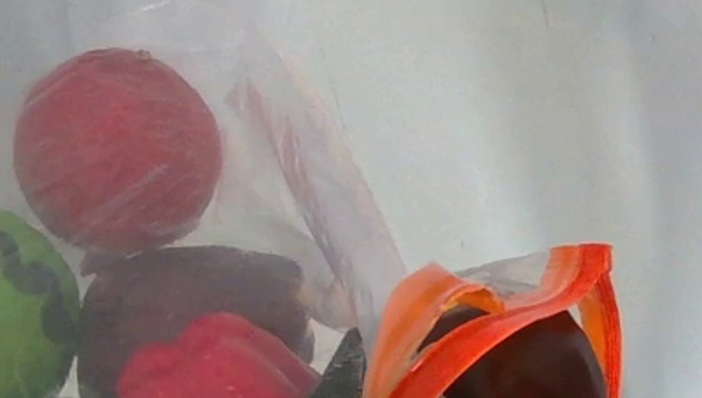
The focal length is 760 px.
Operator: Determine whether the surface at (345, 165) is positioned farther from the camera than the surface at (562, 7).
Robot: no
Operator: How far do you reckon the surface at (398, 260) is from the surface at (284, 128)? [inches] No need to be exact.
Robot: 4 inches
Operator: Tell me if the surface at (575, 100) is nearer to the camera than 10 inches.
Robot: no
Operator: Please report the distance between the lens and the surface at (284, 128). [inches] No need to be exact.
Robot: 16 inches
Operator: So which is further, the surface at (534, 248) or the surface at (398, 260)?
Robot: the surface at (534, 248)
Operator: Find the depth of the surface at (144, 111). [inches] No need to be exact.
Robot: 12 inches
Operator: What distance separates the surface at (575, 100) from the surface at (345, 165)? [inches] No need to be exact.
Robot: 9 inches
